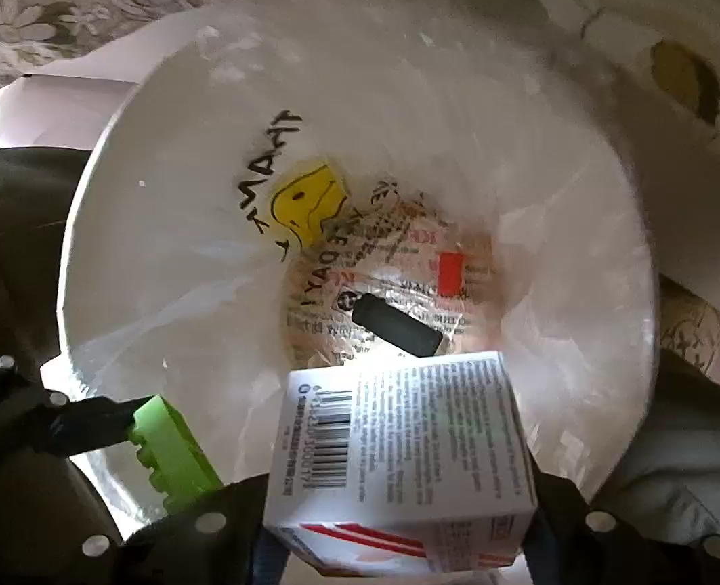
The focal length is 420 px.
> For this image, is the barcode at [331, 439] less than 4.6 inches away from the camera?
Yes.
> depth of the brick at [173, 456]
4.9 inches.
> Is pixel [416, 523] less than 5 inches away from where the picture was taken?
Yes.
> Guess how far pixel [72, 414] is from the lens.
4.4 inches.
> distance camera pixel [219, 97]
7.3 inches.
